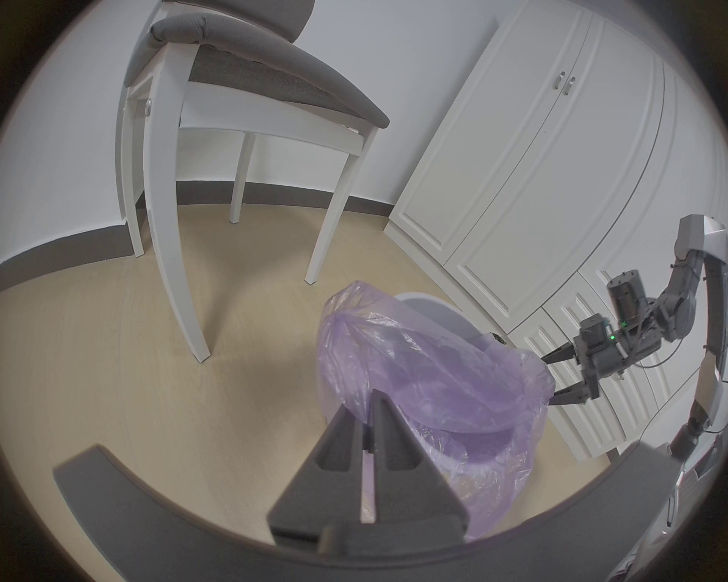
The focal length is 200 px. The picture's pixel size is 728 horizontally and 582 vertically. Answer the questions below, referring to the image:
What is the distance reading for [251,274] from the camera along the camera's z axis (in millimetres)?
476

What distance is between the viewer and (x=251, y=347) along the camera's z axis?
0.35 metres

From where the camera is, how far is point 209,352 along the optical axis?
28.8 cm

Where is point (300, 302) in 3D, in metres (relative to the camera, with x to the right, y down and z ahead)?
(-0.160, 0.026, 0.488)

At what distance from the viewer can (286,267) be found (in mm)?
556

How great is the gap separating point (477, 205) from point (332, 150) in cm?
67.0

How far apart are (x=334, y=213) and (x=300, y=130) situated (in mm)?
232

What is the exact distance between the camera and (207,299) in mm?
368

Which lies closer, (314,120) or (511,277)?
(314,120)

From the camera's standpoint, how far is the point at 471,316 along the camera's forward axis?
795 mm

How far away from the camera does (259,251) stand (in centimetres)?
54.9

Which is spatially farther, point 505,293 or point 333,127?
point 505,293

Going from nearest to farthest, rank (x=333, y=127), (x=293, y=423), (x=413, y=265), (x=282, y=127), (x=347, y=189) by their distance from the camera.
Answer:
(x=282, y=127)
(x=333, y=127)
(x=293, y=423)
(x=347, y=189)
(x=413, y=265)

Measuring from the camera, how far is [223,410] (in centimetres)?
24.9

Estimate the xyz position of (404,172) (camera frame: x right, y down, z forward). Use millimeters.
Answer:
(254, -744, 1092)

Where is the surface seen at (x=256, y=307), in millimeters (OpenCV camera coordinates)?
(-246, 35, 419)

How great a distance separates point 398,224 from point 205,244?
846mm

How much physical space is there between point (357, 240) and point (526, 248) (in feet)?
2.27

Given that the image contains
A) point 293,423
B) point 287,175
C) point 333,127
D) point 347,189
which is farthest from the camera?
point 287,175

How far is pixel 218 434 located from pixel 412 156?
141.8 cm

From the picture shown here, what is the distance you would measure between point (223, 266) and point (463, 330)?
0.57m

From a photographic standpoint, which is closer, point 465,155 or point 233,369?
point 233,369

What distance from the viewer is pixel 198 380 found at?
0.848 feet
